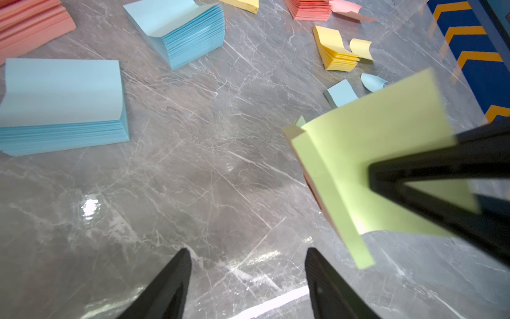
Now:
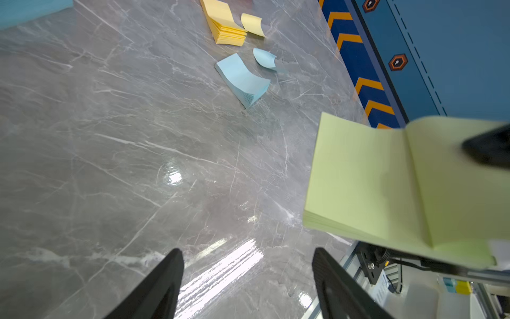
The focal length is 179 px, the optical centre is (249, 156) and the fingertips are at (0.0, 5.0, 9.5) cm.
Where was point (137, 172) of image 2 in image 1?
[255, 190]
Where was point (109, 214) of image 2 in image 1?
[232, 226]
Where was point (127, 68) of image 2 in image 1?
[253, 95]
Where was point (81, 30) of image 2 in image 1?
[225, 64]
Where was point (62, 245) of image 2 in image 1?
[199, 246]
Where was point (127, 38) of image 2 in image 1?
[255, 69]
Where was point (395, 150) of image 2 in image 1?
out of view
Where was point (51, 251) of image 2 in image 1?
[192, 250]
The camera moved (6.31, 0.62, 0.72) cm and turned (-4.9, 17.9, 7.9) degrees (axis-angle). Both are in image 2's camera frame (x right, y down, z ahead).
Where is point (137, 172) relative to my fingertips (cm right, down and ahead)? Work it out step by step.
Match in image 1: (255, 190)
Lens distortion: small
Corrected for the turn = (255, 190) rotated by (4.9, -17.9, -7.9) degrees = (202, 178)
Parallax in x = 202 - 137 = 65 px
Pixels from centre = 202 - 249 = -47 px
Depth = (focal length * move right - pixels from centre * move ahead) / parallax = (179 * 6.31 - (-47) * 0.72) / 65 = (1129.49 - (-33.84)) / 65 = 1163.33 / 65 = 17.9 cm
Right of the camera ~ -11.2 cm
Down from the camera ~ 1.4 cm
Offset = (right, down, depth) - fingertips = (-11.2, 1.4, 17.9) - (0.0, 5.0, 9.5) = (-11.2, -3.6, 8.4) cm
Between the fingers? no
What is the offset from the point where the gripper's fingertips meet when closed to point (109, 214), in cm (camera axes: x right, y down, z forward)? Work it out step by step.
Match in image 1: (232, 226)
Lens distortion: small
Corrected for the turn = (232, 226) rotated by (4.9, -17.9, -7.9) degrees = (183, 219)
Parallax in x = 183 - 109 = 74 px
Pixels from centre = 183 - 249 = -66 px
Depth = (focal length * move right - pixels from centre * move ahead) / parallax = (179 * 6.31 - (-66) * 0.72) / 74 = (1129.49 - (-47.52)) / 74 = 1177.01 / 74 = 15.9 cm
Right of the camera ~ -12.5 cm
Down from the camera ~ 4.8 cm
Offset = (right, down, depth) - fingertips = (-12.5, 4.8, 15.9) - (0.0, 5.0, 9.5) = (-12.5, -0.2, 6.4) cm
Between the fingers? no
